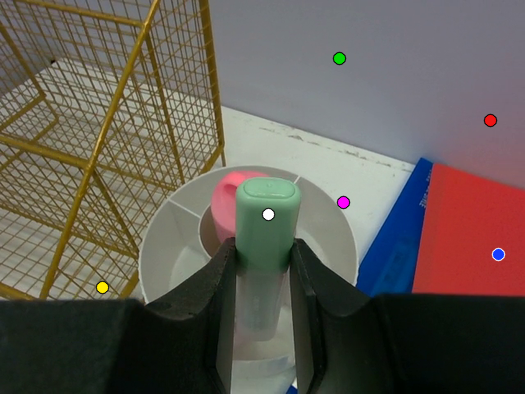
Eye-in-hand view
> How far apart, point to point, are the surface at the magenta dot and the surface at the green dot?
153 millimetres
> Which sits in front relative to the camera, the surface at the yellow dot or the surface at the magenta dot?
The surface at the yellow dot
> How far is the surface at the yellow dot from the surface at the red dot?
410 millimetres
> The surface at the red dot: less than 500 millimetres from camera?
Yes
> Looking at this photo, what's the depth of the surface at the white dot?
116 millimetres
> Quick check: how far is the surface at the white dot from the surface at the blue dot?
301 millimetres
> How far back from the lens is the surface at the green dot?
338 millimetres
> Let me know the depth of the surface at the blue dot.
310 millimetres
